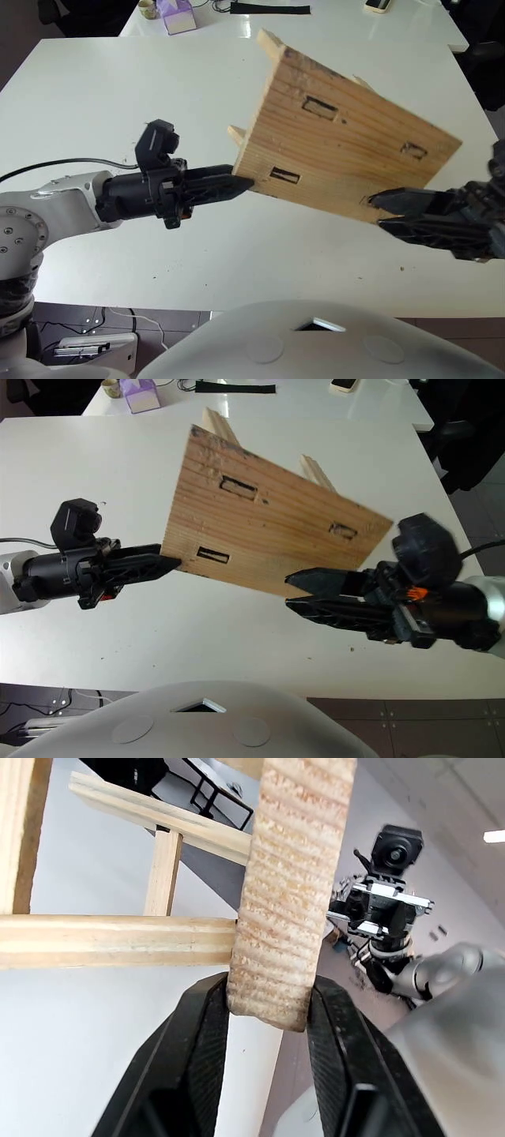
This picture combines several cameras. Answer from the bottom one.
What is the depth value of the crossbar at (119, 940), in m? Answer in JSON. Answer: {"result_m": 0.098}
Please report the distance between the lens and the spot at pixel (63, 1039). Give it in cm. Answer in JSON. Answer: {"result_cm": 22.2}
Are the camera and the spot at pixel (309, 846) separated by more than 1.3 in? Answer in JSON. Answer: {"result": true}
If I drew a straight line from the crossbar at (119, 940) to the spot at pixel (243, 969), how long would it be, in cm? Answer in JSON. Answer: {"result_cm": 5.5}
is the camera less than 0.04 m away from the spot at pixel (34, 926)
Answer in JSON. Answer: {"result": false}
